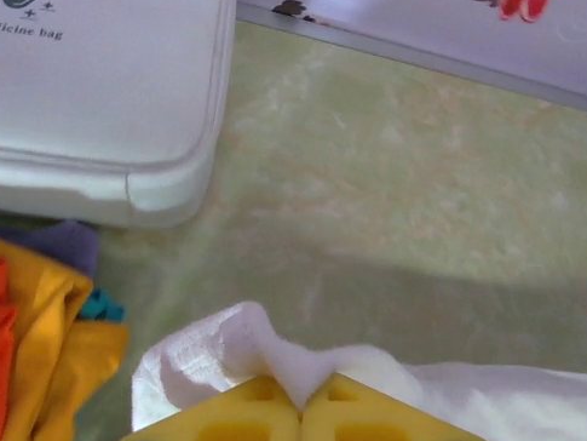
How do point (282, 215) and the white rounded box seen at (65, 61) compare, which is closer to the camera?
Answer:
white rounded box seen at (65, 61)
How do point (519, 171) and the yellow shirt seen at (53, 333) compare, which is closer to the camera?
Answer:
yellow shirt seen at (53, 333)
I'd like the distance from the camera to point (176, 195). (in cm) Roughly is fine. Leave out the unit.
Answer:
31
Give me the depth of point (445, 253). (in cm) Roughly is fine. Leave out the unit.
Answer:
42
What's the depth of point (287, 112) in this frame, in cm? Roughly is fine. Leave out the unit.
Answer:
42
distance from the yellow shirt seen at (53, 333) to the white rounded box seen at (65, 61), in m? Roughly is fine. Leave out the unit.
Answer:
0.16
